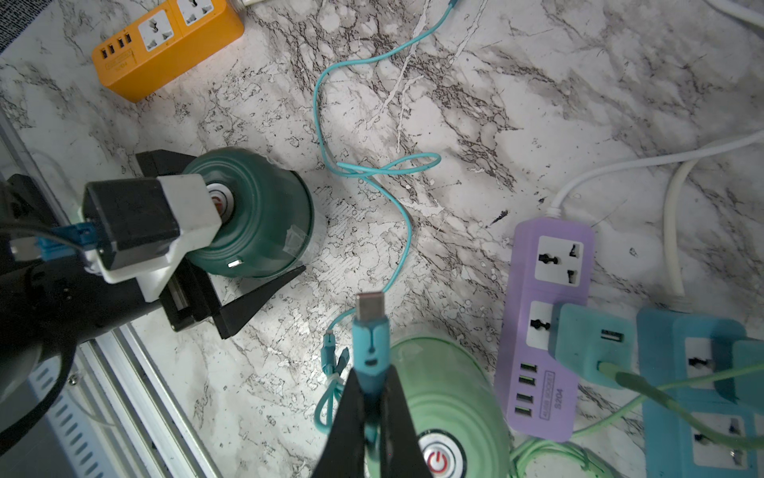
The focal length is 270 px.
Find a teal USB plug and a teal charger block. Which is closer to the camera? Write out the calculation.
Teal USB plug: at (371, 343), depth: about 7.8 cm
Teal charger block: at (587, 343), depth: about 16.9 cm
Depths: 7.8 < 16.9
Closer: teal USB plug
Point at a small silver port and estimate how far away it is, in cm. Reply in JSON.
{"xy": [235, 263], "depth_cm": 15.9}
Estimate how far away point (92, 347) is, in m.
0.29
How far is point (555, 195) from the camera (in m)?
0.25
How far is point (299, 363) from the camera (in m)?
0.26
